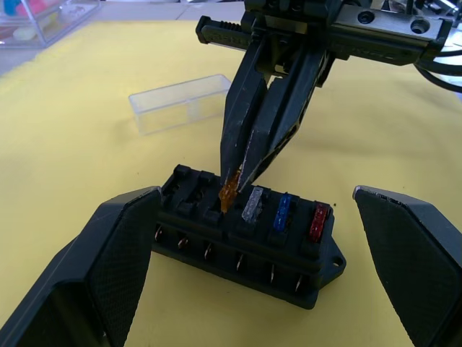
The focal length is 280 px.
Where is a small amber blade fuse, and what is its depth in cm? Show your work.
Position in the image: (229, 194)
Edge pixels: (221, 208), (240, 168)
Apparent size = sqrt((240 - 221)**2 + (208 - 168)**2) = 44 px
True size ~ 2.1 cm
Distance from the camera = focal length * true size / apparent size = 280 * 2.1 / 44 = 13.4 cm
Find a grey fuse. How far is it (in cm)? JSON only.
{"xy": [252, 204], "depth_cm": 13.9}
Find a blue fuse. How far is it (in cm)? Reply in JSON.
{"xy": [281, 211], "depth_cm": 13.5}
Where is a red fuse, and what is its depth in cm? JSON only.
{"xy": [317, 222], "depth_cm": 13.1}
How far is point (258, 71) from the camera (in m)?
0.131
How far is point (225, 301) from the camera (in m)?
0.141
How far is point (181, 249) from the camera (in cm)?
15.4
